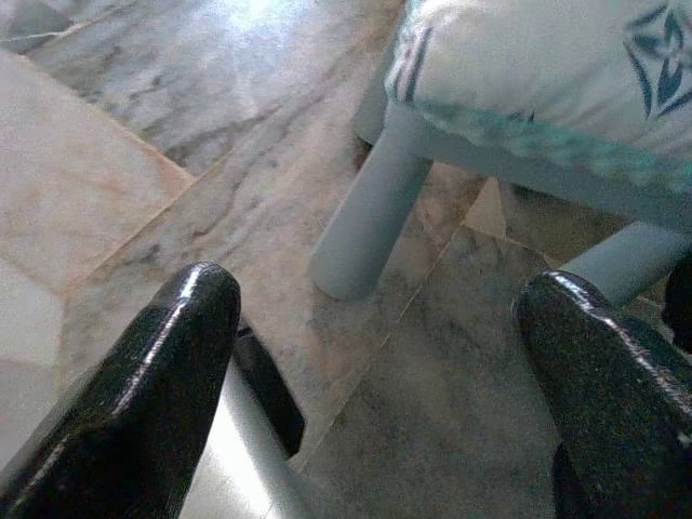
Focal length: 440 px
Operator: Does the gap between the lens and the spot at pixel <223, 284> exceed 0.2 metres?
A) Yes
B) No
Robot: B
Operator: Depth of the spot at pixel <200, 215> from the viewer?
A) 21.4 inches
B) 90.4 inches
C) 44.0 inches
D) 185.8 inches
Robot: A
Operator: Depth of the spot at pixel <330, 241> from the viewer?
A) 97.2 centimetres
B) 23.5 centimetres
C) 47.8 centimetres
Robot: C
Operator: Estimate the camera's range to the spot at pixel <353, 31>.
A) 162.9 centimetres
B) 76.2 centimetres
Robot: B
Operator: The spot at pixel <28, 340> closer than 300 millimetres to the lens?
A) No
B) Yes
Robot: A
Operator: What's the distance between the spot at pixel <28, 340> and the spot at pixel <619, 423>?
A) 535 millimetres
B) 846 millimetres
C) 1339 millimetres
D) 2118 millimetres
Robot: A
